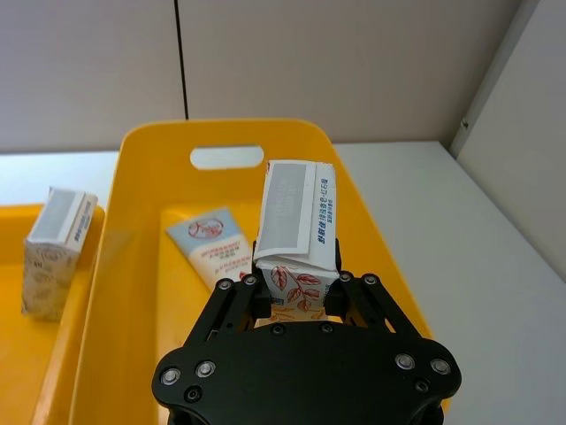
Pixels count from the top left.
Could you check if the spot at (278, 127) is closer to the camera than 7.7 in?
No.
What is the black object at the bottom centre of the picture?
A robotic gripper
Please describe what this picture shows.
A black gripper holds a small printed carton above a yellow-orange bin containing another printed package, with a further carton in an adjacent bin to the left on a pale surface.
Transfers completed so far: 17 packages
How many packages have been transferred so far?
17 packages
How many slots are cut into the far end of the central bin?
One slot
